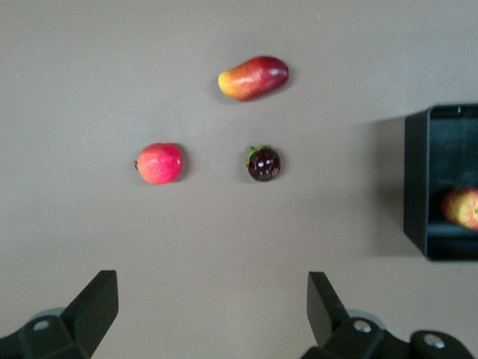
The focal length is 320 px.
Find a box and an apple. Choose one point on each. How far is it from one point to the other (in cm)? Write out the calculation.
Box: pixel (415, 179), depth ~ 52.7 cm
Apple: pixel (469, 209), depth ~ 51.7 cm
Gap across the image ~ 9.5 cm
Depth gap = 52.7 - 51.7 = 1.0 cm
Straight-line distance = sqrt(gap across the image**2 + depth gap**2) = sqrt(9.5**2 + 1.0**2) = 9.6 cm
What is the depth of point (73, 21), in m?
0.618
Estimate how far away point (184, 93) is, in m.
0.609
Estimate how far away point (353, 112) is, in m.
0.581
